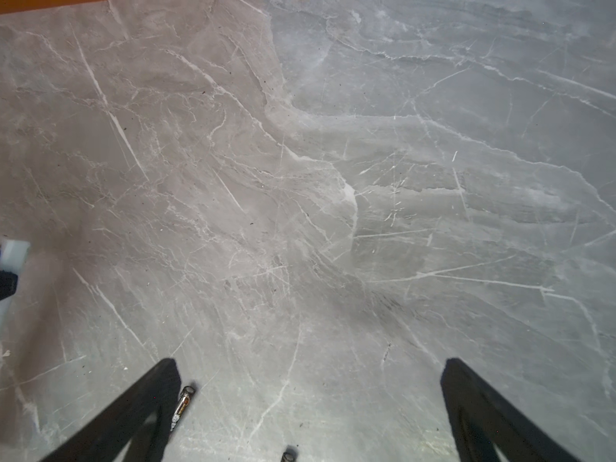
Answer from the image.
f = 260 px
Ranking the point at <290, 76> and the point at <558, 262> by depth, the farther comes out as the point at <290, 76>.
Ranking the point at <200, 219> and the point at <345, 34> by depth, the farther comes out as the point at <345, 34>.
Ranking the point at <339, 325> and the point at <107, 121> by depth, the farther comes out as the point at <107, 121>.
From where the picture was taken, the point at <270, 251> is about 247 mm away.
